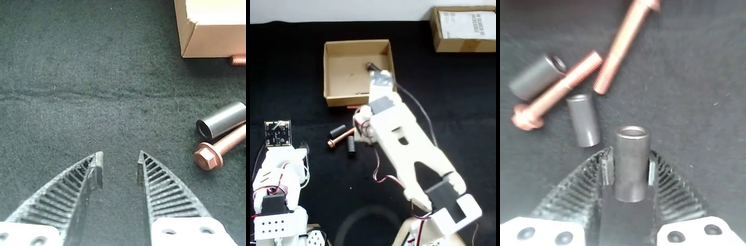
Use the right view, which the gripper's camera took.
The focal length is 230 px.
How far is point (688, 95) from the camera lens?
6.21 inches

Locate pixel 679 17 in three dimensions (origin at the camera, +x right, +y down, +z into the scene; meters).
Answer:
(0.035, -0.066, 0.143)

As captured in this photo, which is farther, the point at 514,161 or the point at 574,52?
the point at 514,161

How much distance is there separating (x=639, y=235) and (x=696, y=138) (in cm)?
10.7

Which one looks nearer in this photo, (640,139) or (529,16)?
(640,139)

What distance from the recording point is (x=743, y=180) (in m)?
0.175

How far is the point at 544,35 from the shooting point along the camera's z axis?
0.160 metres

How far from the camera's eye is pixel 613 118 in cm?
17.3

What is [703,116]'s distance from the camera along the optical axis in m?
0.162

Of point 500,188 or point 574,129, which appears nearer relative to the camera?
point 574,129

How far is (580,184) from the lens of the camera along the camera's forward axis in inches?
4.08

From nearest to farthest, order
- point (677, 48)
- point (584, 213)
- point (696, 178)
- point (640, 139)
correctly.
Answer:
point (584, 213)
point (640, 139)
point (677, 48)
point (696, 178)

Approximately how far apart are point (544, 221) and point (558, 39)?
0.121 metres

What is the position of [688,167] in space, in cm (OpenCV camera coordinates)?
(5.2, 3.5, 17.8)

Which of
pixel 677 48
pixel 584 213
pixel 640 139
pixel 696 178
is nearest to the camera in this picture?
pixel 584 213

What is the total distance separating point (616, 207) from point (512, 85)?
12.5 centimetres

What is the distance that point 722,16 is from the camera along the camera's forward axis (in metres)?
0.139

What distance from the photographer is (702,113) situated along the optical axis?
16.1 centimetres

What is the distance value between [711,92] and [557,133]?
118mm

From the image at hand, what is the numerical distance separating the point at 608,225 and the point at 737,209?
111 mm

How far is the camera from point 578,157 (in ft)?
0.621

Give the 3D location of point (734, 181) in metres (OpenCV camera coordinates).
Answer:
(0.087, 0.046, 0.176)

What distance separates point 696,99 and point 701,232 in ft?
0.335
